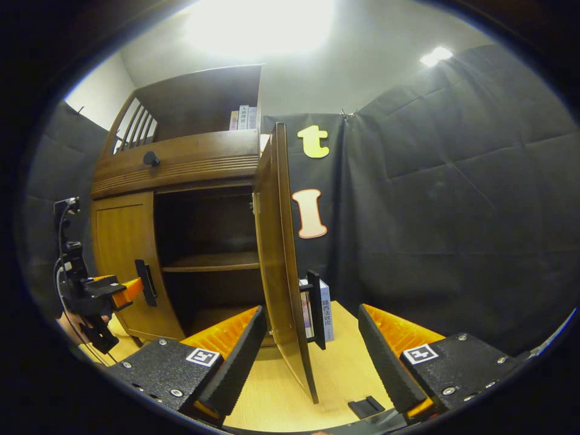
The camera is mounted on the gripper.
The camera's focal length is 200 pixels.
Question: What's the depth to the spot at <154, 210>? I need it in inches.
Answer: Roughly 15.8 in from the viewpoint.

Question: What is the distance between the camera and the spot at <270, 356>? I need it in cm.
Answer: 46.2 cm.

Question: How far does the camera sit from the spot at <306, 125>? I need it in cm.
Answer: Close to 120.7 cm.

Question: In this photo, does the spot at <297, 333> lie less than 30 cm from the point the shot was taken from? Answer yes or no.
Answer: Yes

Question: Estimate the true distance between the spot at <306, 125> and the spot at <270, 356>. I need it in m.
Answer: Estimated: 1.439 m.

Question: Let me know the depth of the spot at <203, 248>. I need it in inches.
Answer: Somewhere near 28.5 in.

